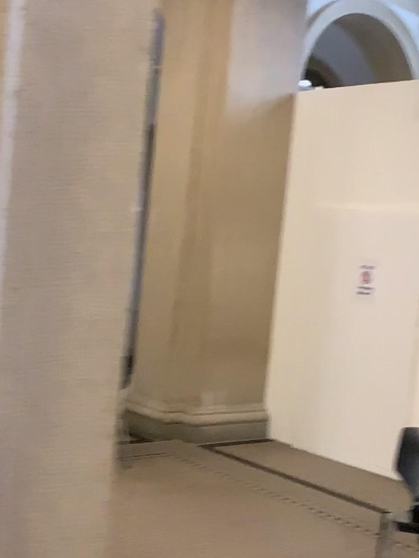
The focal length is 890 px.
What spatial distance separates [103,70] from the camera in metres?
1.27

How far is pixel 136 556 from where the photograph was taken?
4504 mm

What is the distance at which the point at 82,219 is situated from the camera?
1287mm

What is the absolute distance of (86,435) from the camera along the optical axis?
50.9 inches

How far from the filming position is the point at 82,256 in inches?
50.7

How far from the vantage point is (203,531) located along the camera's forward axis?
494 centimetres
